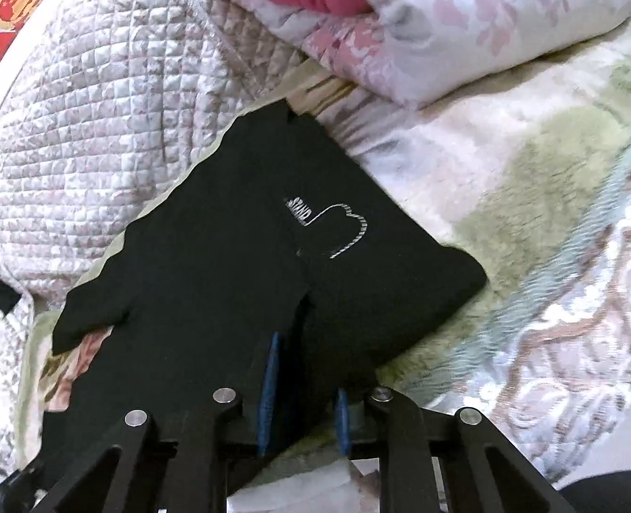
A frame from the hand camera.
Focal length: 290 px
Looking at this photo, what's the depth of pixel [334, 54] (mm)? 275
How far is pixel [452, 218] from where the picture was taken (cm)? 13.7
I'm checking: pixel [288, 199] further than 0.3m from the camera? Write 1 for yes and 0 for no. 0
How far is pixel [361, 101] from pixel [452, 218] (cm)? 17.7
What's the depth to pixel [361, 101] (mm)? 254
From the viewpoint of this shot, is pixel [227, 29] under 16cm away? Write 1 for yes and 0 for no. 0
